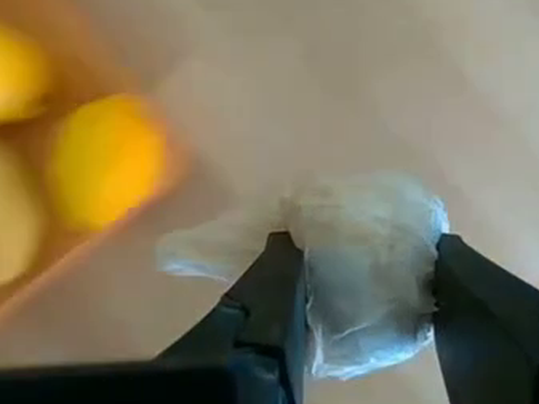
Input: The yellow lemon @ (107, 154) never gets reached by a sideways scan starting at the image centre if the scan goes which way, right or left?
Output: Right.
Input: In photo terms, if a rope tied to the yellow lemon is pulled leftwards, does the yellow lemon move toward the centre or away from the centre?
Output: Away from the centre.
